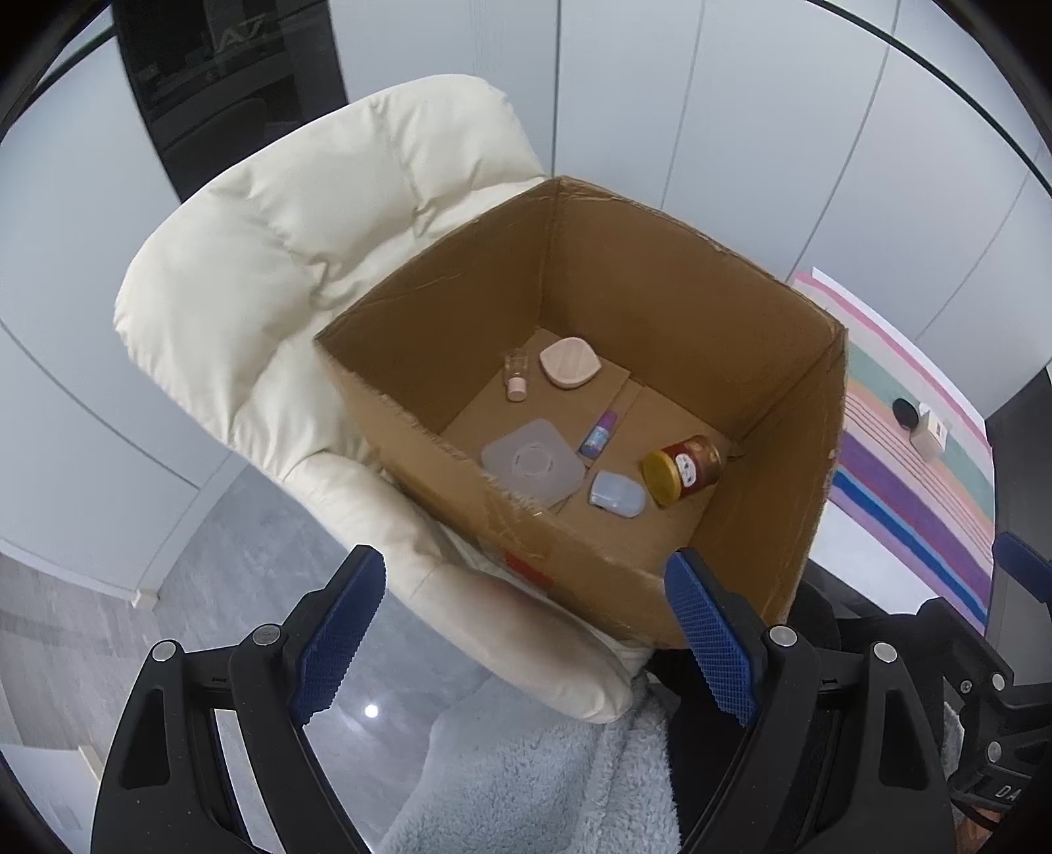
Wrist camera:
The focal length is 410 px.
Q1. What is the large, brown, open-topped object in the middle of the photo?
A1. It is a cardboard box.

Q2. I'm trying to tell which is farther from the camera, the pale blue case seen at 617,496 or the cream padded chair seen at 275,276.
A2. The pale blue case.

Q3. Out of the gold-lidded jar seen at 680,468 and the purple tube seen at 597,436, which one is the farther away?
A3. The purple tube.

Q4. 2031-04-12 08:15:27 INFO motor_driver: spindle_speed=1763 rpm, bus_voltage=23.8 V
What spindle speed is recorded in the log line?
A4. 1763 rpm

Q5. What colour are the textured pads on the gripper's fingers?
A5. Dark blue

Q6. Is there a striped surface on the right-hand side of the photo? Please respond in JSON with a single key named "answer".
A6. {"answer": "yes"}

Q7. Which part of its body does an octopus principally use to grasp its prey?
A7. An octopus principally grasps its prey with its sucker-covered arms.

